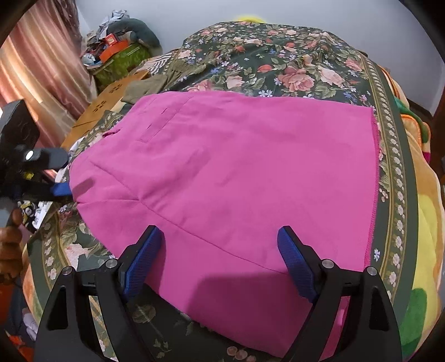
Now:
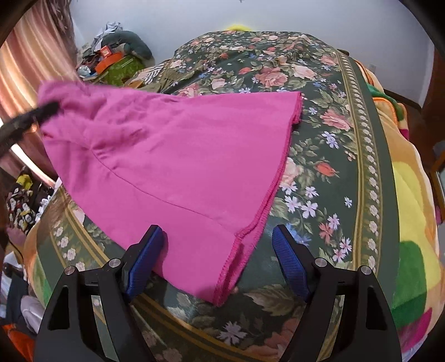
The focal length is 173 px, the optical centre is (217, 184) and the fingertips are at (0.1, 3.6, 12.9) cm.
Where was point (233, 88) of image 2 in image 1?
[252, 89]
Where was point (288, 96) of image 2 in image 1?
[325, 107]
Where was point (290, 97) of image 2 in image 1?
[327, 108]
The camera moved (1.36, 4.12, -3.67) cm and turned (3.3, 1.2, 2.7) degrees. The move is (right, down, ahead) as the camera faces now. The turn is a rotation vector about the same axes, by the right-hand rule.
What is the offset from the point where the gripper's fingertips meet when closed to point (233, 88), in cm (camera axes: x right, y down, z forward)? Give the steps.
In image 1: (252, 89)
Lens distortion: too large to triangulate
Depth ≈ 28.5 cm
Right of the camera ≈ 2.9 cm
Down from the camera ≈ -17.9 cm
Offset = (right, down, depth) - fingertips = (2.9, -17.9, 28.5) - (0.1, 3.6, 12.9) = (2.8, -21.5, 15.6) cm
Between the fingers? no
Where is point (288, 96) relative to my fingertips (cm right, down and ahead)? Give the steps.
In image 1: (325, 107)
Lens distortion: too large to triangulate
Depth ≈ 21.2 cm
Right of the camera ≈ 10.3 cm
Down from the camera ≈ -12.9 cm
Offset = (right, down, depth) - fingertips = (10.3, -12.9, 21.2) - (0.1, 3.6, 12.9) = (10.2, -16.5, 8.3) cm
Between the fingers? no
